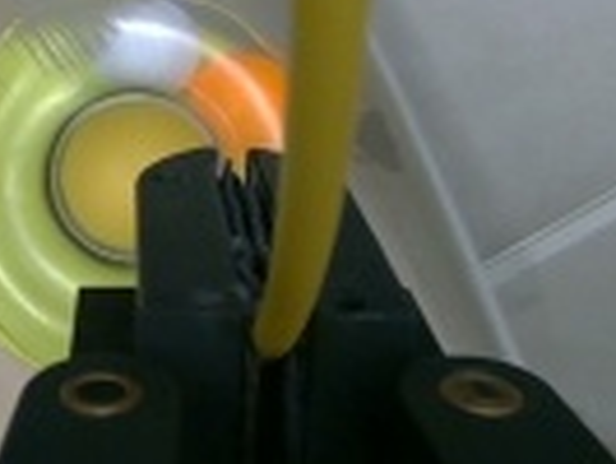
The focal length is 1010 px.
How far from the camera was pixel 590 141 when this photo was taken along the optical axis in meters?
0.489

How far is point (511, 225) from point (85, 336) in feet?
1.334

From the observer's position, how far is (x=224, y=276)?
89 mm

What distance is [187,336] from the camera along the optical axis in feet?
0.273

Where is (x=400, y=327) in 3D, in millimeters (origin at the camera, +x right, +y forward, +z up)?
(7, 83, -7)

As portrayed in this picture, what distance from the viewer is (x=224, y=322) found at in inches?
3.29

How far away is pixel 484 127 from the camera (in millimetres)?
475

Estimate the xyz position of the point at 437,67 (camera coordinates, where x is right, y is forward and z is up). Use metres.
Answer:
(0.056, 0.467, 0.075)

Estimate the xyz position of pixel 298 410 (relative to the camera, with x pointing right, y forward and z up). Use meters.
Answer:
(-0.001, 0.084, -0.014)

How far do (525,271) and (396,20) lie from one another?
0.417 ft

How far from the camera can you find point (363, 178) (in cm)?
29.4

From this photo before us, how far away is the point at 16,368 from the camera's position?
43.0 cm

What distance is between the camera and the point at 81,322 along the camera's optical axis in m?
0.096

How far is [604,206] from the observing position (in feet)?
1.614
